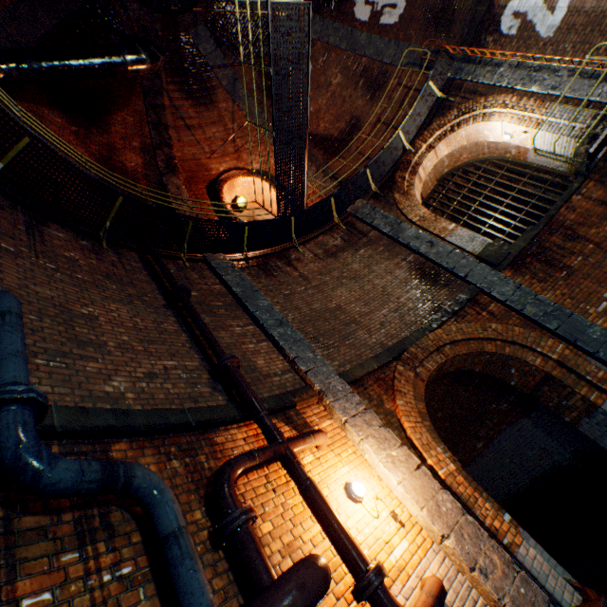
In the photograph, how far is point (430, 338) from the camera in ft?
23.6

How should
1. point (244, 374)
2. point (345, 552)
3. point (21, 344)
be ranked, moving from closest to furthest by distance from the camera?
point (21, 344) → point (345, 552) → point (244, 374)

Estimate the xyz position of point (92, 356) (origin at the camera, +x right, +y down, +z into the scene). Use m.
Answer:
(-2.49, 0.62, 3.58)

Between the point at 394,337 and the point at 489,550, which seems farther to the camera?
the point at 394,337

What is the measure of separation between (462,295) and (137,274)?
7737 millimetres

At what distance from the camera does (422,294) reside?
27.2ft

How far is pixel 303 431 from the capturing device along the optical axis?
469cm

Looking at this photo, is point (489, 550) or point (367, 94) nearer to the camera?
point (489, 550)

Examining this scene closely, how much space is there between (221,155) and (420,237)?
8160mm

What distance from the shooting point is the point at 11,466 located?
5.71 feet

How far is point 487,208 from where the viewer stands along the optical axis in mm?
17250

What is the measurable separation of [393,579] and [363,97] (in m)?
14.0

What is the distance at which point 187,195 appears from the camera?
10109 millimetres

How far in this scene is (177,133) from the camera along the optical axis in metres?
11.1

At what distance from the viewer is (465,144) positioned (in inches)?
414

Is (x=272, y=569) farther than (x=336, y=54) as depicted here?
No

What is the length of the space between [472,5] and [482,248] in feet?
25.3

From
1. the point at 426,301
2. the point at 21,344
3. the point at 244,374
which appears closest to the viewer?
the point at 21,344

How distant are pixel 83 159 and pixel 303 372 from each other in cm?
620

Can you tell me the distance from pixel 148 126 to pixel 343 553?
1268cm

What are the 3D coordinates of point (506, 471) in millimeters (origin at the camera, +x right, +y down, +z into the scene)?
(6426, 5317, 9586)

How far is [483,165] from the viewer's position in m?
11.9

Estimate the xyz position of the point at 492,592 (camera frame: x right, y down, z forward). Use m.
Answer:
(2.21, 3.38, 3.55)
